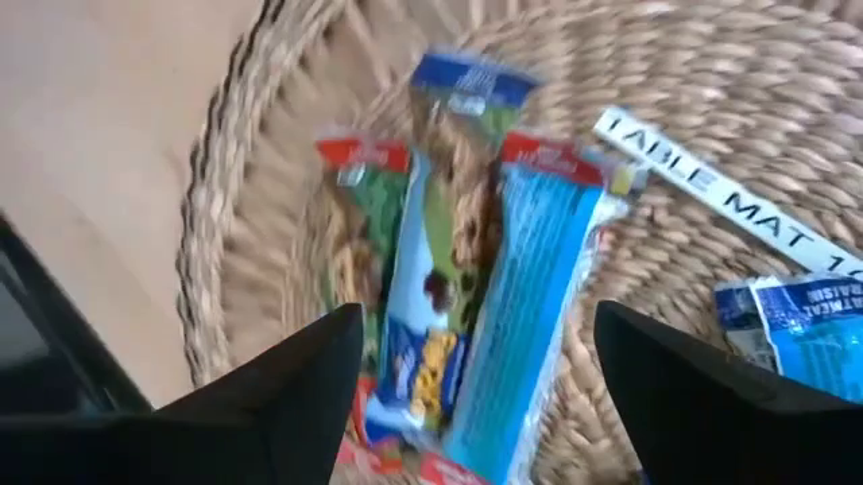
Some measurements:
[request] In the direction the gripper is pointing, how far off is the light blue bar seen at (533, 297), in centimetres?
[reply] 2.2
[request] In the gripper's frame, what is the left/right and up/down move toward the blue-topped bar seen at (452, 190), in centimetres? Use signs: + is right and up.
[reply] (-0.7, 2.4)
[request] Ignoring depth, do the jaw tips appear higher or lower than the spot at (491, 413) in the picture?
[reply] higher
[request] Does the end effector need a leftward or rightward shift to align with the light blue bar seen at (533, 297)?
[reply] right
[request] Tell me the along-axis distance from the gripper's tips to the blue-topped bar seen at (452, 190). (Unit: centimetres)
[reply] 3.7
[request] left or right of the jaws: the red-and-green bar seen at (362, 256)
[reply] left
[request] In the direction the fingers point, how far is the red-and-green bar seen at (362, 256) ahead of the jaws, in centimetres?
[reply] 4.6
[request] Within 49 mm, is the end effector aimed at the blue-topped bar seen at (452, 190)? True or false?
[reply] true
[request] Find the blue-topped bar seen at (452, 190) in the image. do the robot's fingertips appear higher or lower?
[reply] lower
